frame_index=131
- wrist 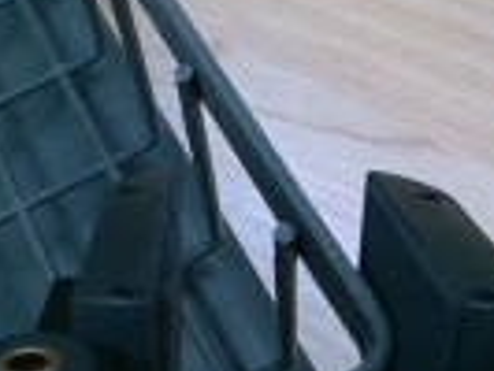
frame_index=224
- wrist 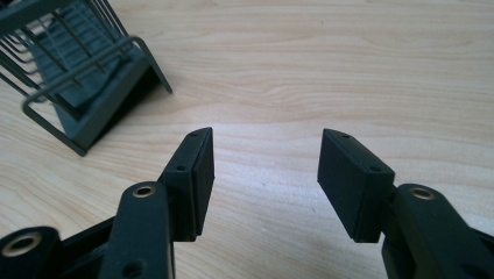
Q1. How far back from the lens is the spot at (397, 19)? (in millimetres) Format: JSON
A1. {"answer_mm": 225}

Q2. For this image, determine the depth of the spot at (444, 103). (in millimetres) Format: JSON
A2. {"answer_mm": 167}

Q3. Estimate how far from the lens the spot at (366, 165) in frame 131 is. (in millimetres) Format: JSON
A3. {"answer_mm": 215}

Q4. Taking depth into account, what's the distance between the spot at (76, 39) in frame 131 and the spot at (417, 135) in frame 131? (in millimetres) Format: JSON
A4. {"answer_mm": 98}

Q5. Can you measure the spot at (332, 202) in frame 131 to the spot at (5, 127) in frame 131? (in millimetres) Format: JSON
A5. {"answer_mm": 89}

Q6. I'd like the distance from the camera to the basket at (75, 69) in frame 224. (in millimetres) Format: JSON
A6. {"answer_mm": 185}

